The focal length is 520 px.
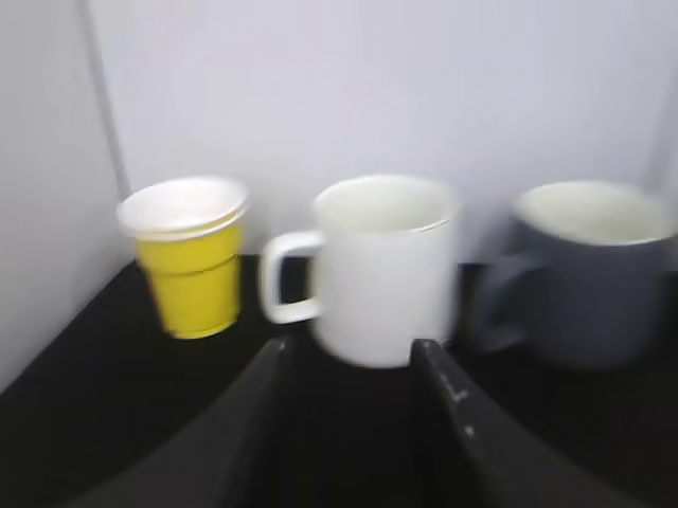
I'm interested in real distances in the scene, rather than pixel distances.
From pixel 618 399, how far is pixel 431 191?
0.184m

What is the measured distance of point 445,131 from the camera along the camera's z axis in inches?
17.38

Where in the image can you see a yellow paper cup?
[193,259]

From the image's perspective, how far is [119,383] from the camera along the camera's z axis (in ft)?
1.101

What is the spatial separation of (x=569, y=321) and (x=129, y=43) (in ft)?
1.388

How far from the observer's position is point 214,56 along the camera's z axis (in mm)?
457

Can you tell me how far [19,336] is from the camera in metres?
0.416

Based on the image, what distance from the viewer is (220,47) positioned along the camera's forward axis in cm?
45.1

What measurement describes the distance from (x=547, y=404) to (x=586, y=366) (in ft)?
0.133

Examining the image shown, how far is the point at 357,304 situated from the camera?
0.329m

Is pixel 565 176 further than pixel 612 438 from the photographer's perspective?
Yes

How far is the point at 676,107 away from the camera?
388mm

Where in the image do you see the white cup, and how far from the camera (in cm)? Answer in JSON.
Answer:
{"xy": [381, 275], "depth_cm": 32.1}

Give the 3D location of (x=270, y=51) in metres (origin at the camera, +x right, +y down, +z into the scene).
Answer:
(-0.058, -0.157, 0.443)

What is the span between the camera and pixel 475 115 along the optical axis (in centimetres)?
43.0

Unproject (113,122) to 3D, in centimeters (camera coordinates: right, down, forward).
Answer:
(-21.8, -11.1, 50.8)

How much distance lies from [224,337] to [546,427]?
0.216 metres

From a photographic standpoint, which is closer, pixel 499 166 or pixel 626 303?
pixel 626 303

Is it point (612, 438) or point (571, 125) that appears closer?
point (612, 438)
